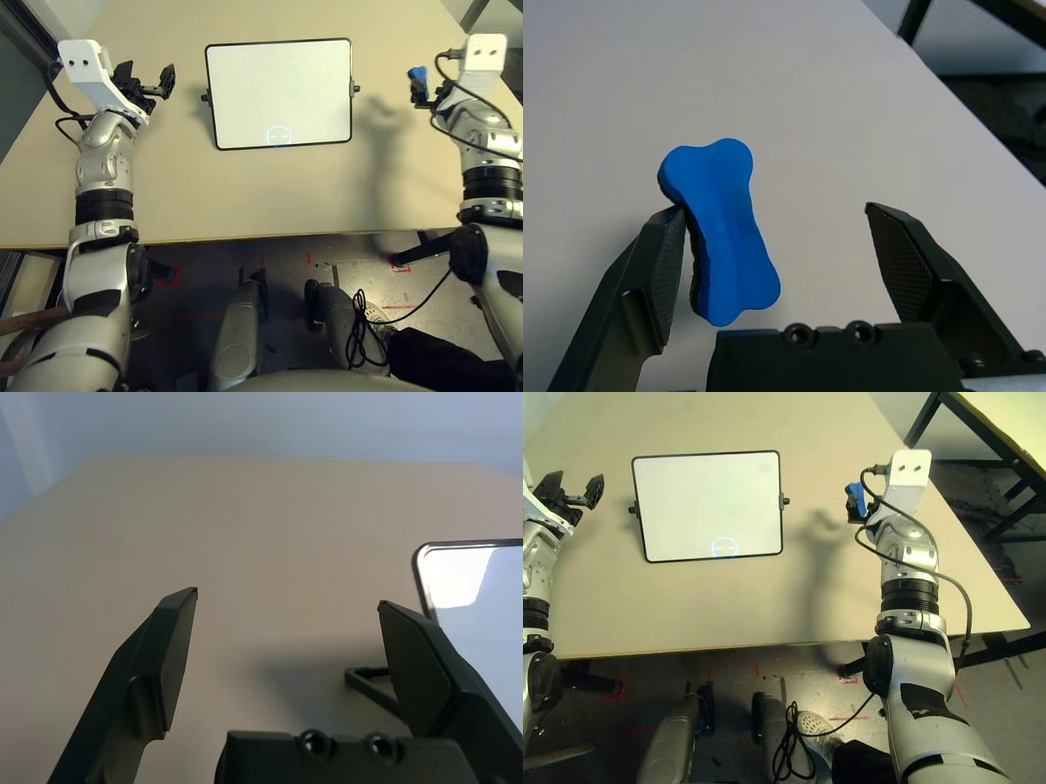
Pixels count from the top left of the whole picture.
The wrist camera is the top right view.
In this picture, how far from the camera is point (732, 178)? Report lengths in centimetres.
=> Approx. 13.3 cm.
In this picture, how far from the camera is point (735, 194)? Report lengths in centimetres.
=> Approx. 13.3 cm.
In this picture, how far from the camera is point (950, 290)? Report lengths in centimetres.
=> Approx. 8.2 cm.
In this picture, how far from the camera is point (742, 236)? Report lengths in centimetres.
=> Approx. 13.2 cm.
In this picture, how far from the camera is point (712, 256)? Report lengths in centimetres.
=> Approx. 12.4 cm.
